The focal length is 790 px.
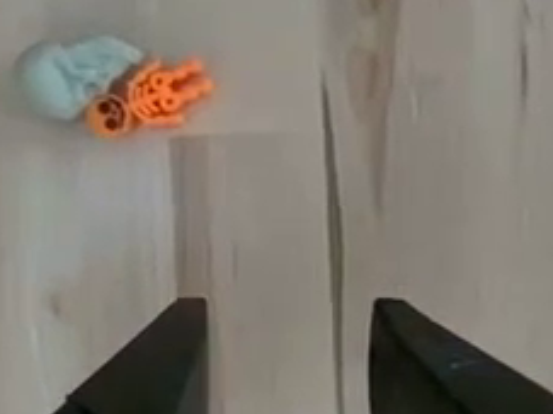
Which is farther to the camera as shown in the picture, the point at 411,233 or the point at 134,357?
the point at 411,233

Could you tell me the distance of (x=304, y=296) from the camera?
0.223 metres

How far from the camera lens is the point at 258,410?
223 mm

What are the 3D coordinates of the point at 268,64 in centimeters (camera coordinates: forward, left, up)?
(22.3, 0.3, 4.0)

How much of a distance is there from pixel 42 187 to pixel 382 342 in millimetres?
147

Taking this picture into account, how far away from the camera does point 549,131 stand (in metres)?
0.223

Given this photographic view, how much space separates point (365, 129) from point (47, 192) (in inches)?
3.61

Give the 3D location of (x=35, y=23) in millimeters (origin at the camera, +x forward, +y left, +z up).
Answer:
(223, 69, 53)

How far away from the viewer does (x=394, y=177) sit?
0.223 meters

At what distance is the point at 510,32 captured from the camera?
0.223 meters

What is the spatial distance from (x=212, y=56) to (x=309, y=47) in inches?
1.08

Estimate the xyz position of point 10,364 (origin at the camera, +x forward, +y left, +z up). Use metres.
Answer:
(0.222, 0.077, -0.045)

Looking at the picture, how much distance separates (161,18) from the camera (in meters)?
0.223

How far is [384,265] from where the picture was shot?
22.3 cm

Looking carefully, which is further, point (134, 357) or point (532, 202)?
point (532, 202)

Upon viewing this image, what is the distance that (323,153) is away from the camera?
0.731 feet

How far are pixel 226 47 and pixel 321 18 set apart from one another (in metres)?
0.028

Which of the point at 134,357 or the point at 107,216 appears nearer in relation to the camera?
the point at 134,357

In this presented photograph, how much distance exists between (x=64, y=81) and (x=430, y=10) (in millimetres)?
103

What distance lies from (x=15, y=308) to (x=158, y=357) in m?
0.152

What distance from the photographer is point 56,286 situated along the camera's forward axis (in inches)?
8.76
